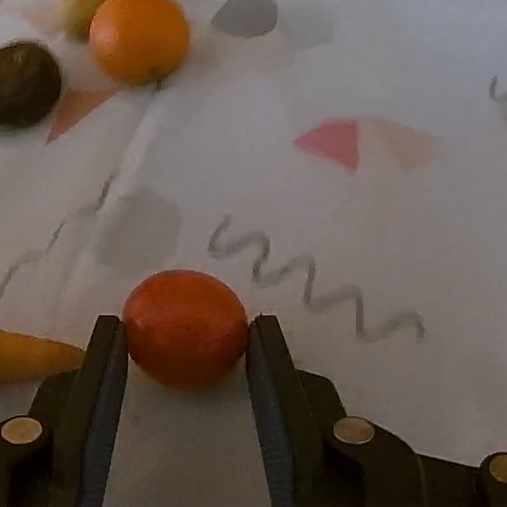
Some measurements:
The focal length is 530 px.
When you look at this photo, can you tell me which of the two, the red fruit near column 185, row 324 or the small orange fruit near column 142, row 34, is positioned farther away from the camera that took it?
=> small orange fruit
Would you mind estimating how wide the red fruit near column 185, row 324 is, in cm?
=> 2.8
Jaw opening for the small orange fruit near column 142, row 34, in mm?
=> 38
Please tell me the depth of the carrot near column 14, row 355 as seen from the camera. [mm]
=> 130
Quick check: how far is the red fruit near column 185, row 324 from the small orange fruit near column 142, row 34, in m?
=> 0.119
